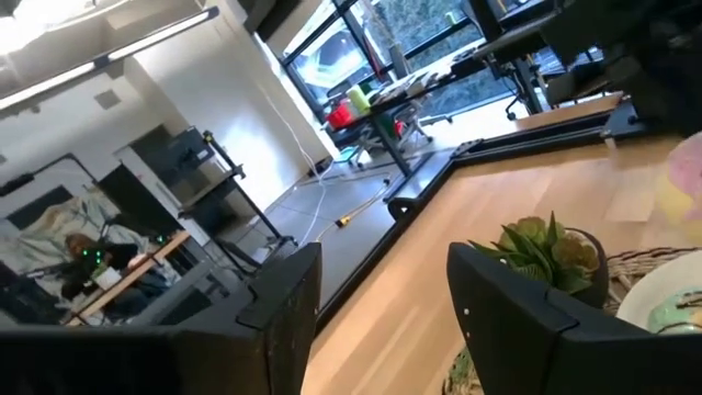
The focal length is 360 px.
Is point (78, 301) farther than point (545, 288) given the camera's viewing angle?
Yes

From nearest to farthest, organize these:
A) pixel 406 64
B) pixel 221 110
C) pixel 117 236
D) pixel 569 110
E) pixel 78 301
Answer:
pixel 569 110
pixel 78 301
pixel 117 236
pixel 406 64
pixel 221 110

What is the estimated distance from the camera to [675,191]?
40.6 centimetres

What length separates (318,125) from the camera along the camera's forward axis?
5.609 meters

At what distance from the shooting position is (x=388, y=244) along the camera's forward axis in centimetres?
69.1

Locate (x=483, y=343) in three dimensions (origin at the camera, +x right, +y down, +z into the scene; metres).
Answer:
(0.031, 0.034, 0.084)

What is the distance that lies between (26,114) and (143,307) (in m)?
2.814

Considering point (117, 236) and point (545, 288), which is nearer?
point (545, 288)

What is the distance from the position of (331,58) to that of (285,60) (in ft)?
2.621

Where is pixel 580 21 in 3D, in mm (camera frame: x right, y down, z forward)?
(138, -110, 214)

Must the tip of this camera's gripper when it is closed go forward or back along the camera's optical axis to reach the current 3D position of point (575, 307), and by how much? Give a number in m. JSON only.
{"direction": "back", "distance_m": 0.043}

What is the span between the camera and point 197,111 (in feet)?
15.652

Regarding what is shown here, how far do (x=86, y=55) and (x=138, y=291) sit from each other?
262.0 cm

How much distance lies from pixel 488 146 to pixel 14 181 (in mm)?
4639

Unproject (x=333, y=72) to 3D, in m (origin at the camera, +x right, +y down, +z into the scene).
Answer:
(-0.280, -1.800, 4.965)

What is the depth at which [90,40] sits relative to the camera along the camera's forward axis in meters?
3.675

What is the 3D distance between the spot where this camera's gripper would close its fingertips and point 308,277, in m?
0.034

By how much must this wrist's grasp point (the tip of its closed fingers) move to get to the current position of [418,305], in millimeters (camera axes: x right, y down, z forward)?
(81, 129, 393)

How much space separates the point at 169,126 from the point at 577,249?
5.198 meters

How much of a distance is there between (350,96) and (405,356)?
2588 millimetres

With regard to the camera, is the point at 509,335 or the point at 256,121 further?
the point at 256,121

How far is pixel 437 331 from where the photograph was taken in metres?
0.441

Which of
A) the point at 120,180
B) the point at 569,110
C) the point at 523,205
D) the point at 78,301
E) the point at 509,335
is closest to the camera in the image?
the point at 509,335

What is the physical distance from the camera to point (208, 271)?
10.189 feet

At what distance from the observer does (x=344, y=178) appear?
501.9 cm

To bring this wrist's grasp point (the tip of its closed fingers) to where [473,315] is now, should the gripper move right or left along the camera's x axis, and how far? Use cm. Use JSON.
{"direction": "right", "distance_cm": 2.0}

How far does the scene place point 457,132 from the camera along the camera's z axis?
392.3 centimetres
